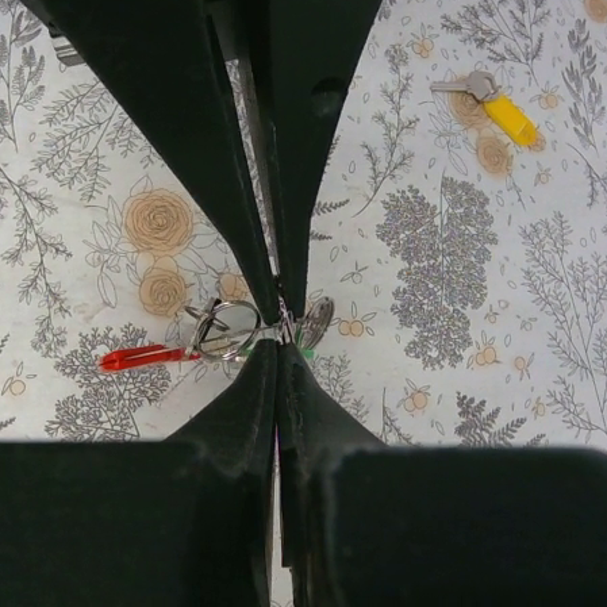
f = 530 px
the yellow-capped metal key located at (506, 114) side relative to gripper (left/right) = Right.
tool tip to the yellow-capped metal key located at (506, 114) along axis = 25.4 cm.
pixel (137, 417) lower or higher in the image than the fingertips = Lower.
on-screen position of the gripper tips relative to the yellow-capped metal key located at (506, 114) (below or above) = Below.
